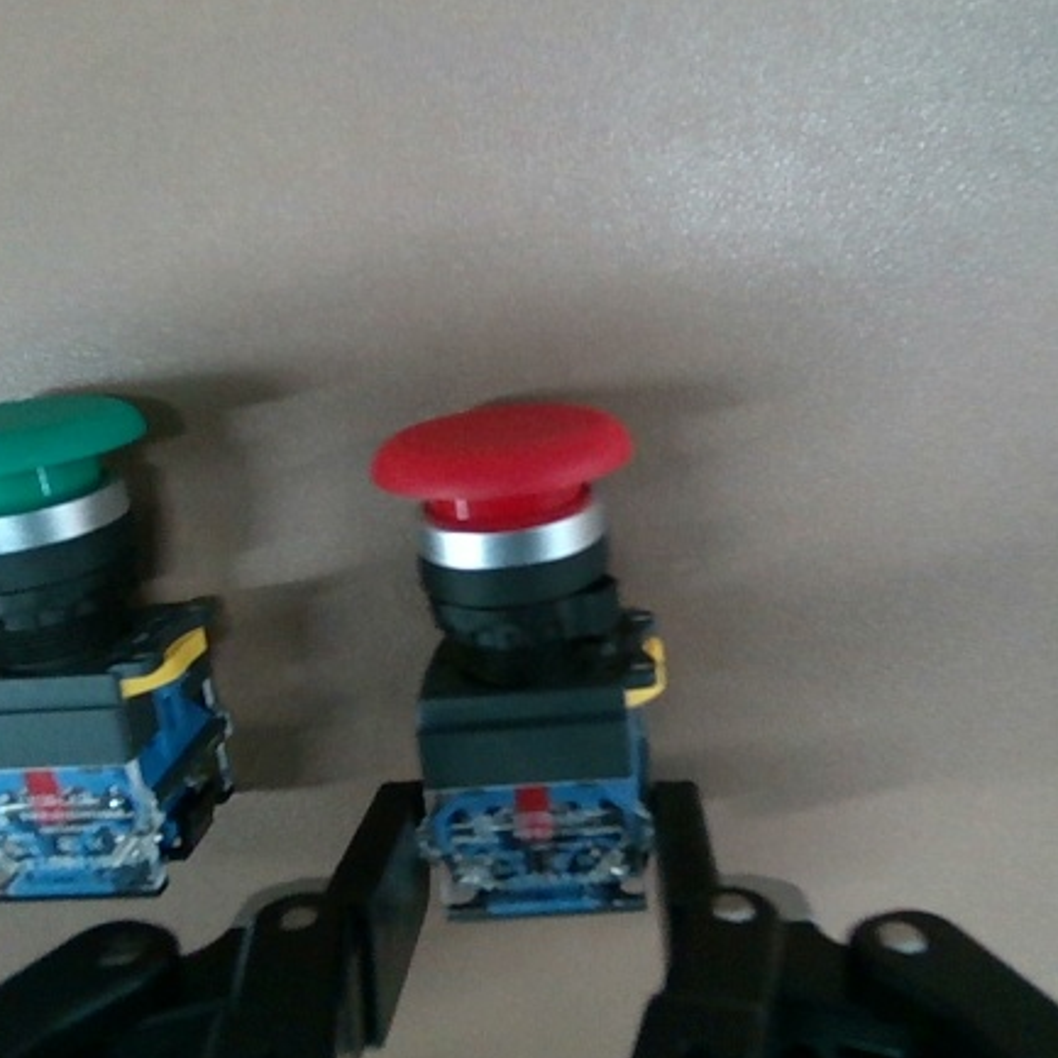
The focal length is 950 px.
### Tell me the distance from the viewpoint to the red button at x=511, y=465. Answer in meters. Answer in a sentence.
The camera sees the red button at x=511, y=465 at a depth of 0.135 meters.

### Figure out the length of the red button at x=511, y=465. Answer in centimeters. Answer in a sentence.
At full length, the red button at x=511, y=465 measures close to 3.7 centimeters.

